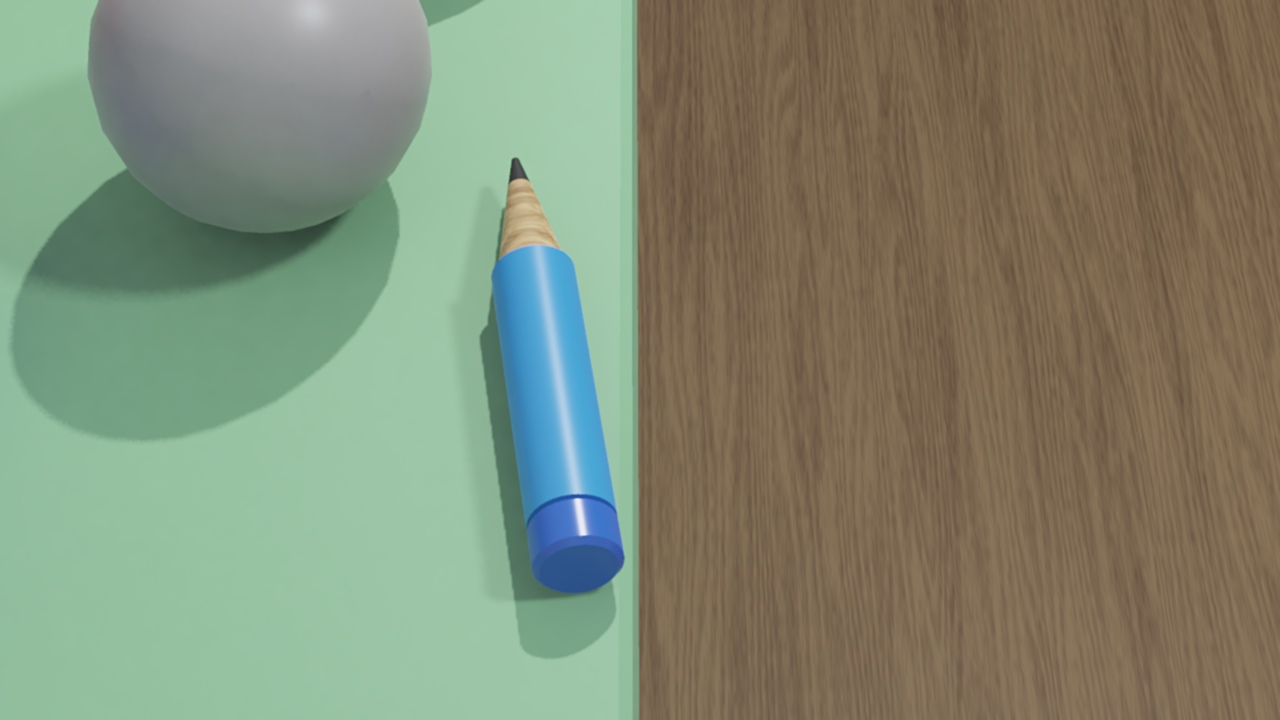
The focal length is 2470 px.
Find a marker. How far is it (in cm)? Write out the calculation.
Pixel: (553, 402)
Edge pixels: (506, 381), (591, 367)
Size in the image = sqrt((591 - 506)^2 + (381 - 367)^2) = 86 px
Actual size: about 1.3 cm
Distance from the camera = focal length * actual size / size in the image = 2470 * 1.3 / 86 = 37.3 cm
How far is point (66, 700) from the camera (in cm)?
36.4
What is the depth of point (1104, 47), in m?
1.363
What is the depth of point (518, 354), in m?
0.389
